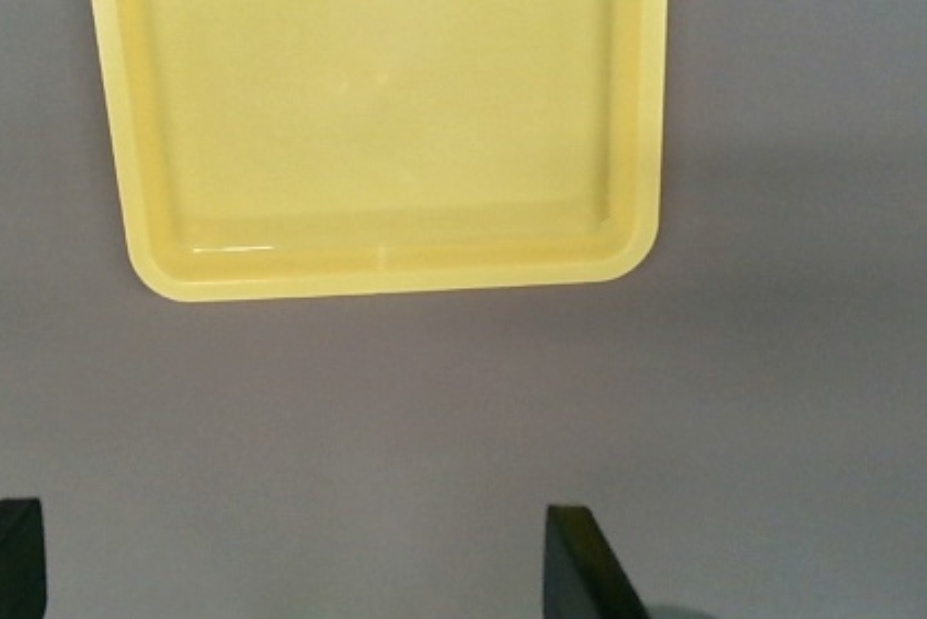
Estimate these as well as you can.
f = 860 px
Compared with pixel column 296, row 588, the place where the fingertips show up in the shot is higher.
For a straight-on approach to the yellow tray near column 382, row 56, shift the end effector 1.1 in right and 4.5 in up.
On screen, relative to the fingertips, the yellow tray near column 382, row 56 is higher.
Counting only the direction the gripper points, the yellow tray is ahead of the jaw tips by 15.2 in.
